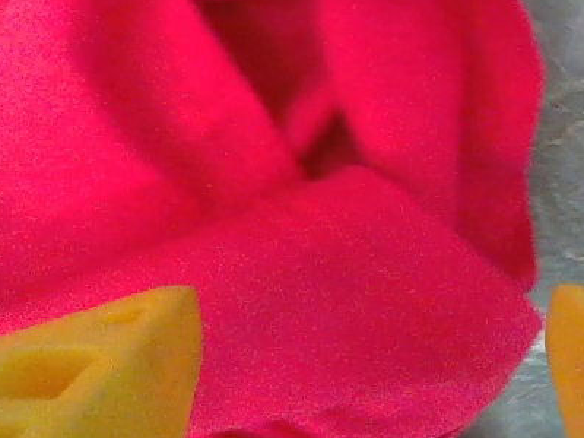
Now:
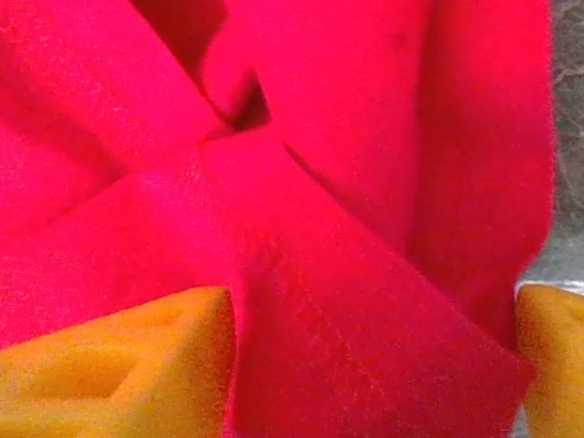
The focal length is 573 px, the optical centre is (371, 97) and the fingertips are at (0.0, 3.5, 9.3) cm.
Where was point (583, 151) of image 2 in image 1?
[554, 197]
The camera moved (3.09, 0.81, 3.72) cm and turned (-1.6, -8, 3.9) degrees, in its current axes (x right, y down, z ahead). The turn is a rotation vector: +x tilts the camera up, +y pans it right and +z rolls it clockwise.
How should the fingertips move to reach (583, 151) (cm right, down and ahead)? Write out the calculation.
Same point in image 1: (554, 197)
Lens distortion: small
With the camera's turn undone = (554, 197) rotated by (1.6, 8, -3.9) degrees = (652, 170)
Shift in x = 652 - 583 = 69 px
Pixels from centre = 652 - 371 = 281 px
Depth = (focal length * move right - pixels from centre * move ahead) / shift = (573 * 3.09 - 281 * 3.72) / 69 = (1770.57 - 1045.32) / 69 = 725.25 / 69 = 10.5 cm
Right of the camera = (x - centre x) * depth / focal length = (583 - 371) * 10.5 / 573 = 3.9 cm
Down from the camera = (y - centre y) * depth / focal length = (151 - 97) * 10.5 / 573 = 1.0 cm
Offset = (right, down, depth) - fingertips = (3.9, 1.0, 10.5) - (0.0, 3.5, 9.3) = (3.9, -2.5, 1.2) cm
Between the fingers? no
